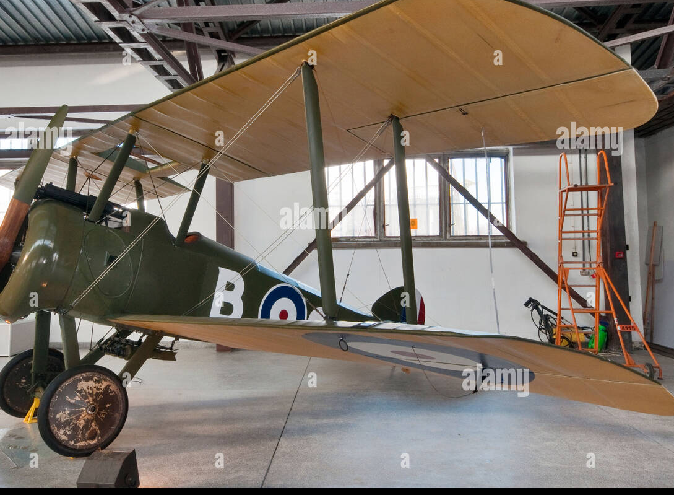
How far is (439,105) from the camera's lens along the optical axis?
334 centimetres

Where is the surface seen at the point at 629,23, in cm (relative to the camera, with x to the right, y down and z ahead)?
(448, -343, 773)

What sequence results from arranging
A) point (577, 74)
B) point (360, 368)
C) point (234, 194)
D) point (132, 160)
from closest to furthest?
point (577, 74)
point (132, 160)
point (360, 368)
point (234, 194)

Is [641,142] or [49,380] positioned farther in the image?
[641,142]

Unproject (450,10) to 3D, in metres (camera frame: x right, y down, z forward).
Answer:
(0.46, -0.97, 2.03)

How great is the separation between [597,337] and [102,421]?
488cm

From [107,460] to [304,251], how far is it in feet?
18.6

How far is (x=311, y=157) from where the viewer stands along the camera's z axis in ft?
8.57

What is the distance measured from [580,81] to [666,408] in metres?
1.70

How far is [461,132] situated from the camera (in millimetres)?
3888

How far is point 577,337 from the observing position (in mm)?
5643

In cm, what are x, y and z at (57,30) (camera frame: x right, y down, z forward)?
(-457, -354, 776)

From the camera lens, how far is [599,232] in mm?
5686

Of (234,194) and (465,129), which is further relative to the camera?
(234,194)

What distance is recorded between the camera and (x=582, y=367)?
6.95ft

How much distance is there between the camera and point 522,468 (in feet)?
9.58

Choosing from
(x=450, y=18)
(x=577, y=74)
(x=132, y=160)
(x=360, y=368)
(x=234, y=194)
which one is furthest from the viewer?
(x=234, y=194)

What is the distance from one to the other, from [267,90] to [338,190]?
550 centimetres

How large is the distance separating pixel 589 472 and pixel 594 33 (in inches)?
297

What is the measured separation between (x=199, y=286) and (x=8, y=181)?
2.42 metres

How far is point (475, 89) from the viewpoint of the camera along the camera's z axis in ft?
9.90

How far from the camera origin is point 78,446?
2.88 meters

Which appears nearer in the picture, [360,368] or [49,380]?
[49,380]
